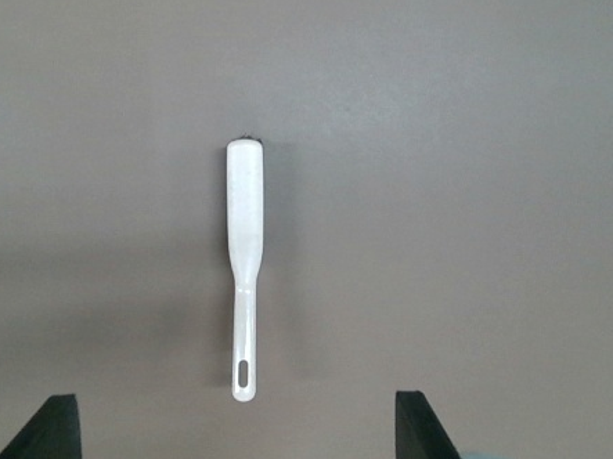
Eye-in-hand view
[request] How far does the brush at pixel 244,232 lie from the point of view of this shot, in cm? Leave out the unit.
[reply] 58.4
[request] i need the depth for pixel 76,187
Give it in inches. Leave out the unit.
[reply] 23.9
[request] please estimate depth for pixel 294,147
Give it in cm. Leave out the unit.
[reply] 62.1
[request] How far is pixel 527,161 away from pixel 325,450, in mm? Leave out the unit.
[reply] 426
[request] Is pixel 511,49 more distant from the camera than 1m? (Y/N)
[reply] N
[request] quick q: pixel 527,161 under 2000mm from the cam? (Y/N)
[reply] Y
